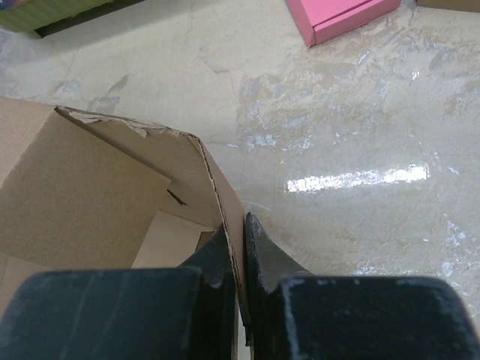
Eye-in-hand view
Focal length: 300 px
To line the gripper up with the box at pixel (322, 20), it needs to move seven centimetres right.
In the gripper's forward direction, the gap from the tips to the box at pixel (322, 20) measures twenty centimetres.
